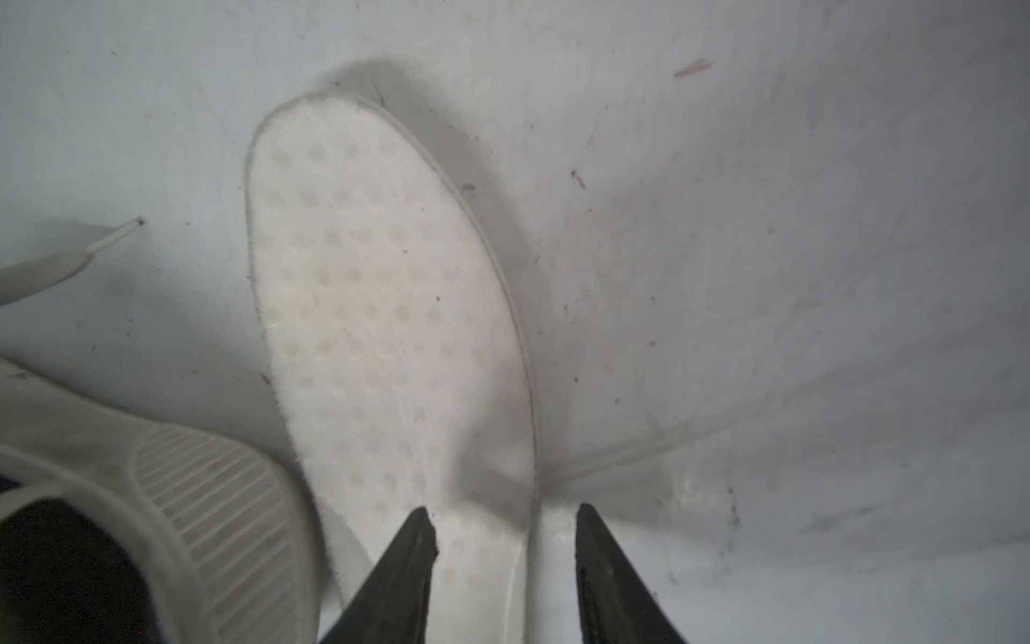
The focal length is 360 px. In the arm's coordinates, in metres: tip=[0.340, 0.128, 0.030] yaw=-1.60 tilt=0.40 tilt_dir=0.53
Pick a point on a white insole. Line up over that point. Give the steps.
White insole: at (402, 374)
Spot straight below the gripper: (507, 512)
Gap right in the picture ≈ -0.029 m
Gap up in the picture ≈ 0.036 m
Picture right, in the arm's axes = (cos(yaw), sin(yaw)) = (cos(-1.60), sin(-1.60)) = (-0.029, -1.000)
Picture up, in the arm's axes = (-sin(yaw), cos(yaw)) = (1.000, -0.029)
Move = gap right × picture right + gap up × picture up = -0.029 × (-0.029, -1.000) + 0.036 × (1.000, -0.029) = (0.037, 0.028) m
Target = tip + move = (0.340, 0.128) + (0.037, 0.028) = (0.377, 0.156) m
Distance to move = √(0.037² + 0.028²) = 0.046 m
Already lined up (within 0.02 m)? 0.046 ≥ 0.02, so no
